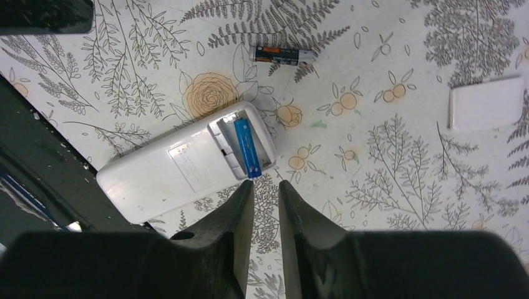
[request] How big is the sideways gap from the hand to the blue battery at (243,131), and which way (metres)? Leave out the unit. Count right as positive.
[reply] -0.015
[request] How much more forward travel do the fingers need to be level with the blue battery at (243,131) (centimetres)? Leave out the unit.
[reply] 5.0
